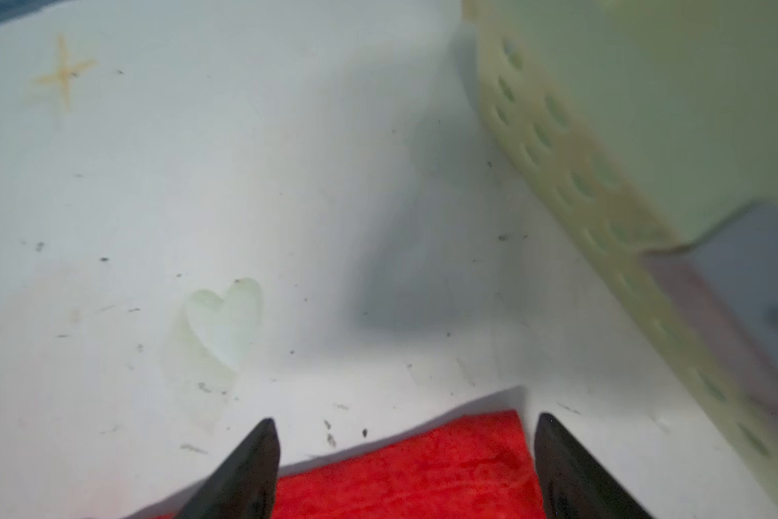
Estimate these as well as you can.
Q1. I need the approach-axis distance from the fingertips to the red cloth seen at (456,476). Give it in cm.
A1. 0.8 centimeters.

Q2. Looking through the gripper camera, what's the vertical distance between the gripper's aim line and the red cloth seen at (456,476)?
[1] down: 3.5 centimeters
[2] up: 3.5 centimeters
A2. 1

Q3. Would lining up on the red cloth seen at (456,476) mean heading right?
[1] No
[2] Yes
A3. 2

